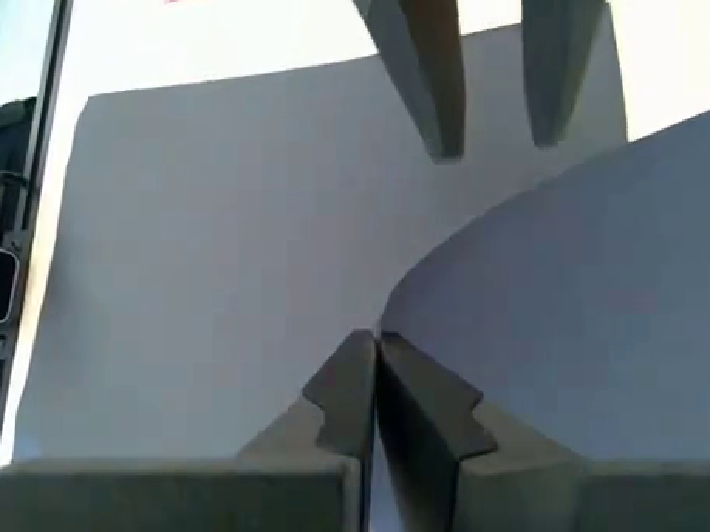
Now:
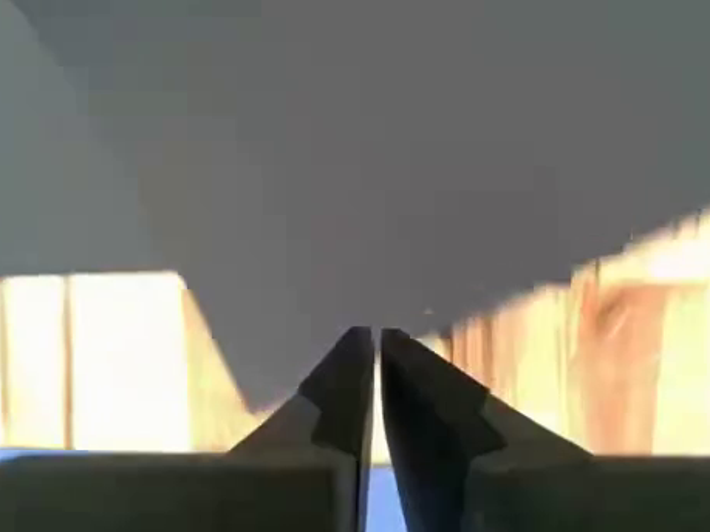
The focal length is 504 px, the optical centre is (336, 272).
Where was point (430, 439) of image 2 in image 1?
on the gripper
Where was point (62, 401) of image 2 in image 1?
out of view
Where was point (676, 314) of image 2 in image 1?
out of view
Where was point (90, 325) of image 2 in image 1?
out of view
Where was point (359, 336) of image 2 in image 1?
on the gripper
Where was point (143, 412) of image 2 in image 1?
out of view
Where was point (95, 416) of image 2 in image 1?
out of view
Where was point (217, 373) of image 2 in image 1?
out of view
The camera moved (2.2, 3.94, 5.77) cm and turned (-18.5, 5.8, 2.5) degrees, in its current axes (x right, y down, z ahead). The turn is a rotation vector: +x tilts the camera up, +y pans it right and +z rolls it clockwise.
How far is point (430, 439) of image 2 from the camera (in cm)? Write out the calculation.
Same point in image 1: it moves with the camera, so can't triangulate
Depth by eye ≈ 7.0 cm
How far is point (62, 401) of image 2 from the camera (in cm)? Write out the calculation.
Same point in image 1: out of view, so can't triangulate
Depth by eye ≈ 20.1 cm
